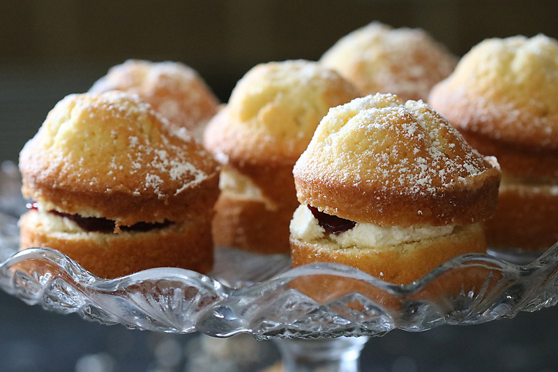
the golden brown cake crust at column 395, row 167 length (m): 0.064
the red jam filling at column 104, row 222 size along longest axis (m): 0.052
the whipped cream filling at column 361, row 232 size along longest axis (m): 0.053
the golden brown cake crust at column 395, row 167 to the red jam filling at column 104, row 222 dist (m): 0.110
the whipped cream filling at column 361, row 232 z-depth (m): 0.327
